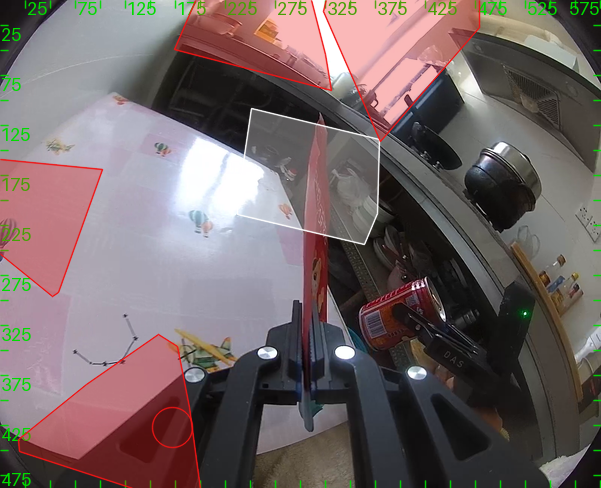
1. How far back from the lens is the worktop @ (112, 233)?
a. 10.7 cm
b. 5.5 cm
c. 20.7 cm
c
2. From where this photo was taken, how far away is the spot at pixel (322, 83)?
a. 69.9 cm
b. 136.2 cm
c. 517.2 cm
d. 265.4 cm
b
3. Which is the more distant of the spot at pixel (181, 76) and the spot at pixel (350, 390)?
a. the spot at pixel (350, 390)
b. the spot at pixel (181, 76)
b
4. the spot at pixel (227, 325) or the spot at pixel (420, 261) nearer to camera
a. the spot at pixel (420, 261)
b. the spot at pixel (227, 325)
b
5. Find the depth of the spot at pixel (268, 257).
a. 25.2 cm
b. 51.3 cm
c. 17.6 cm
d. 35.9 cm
d
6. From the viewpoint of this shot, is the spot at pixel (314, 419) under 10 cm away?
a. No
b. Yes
a
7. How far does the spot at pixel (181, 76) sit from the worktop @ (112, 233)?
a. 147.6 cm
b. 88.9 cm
a
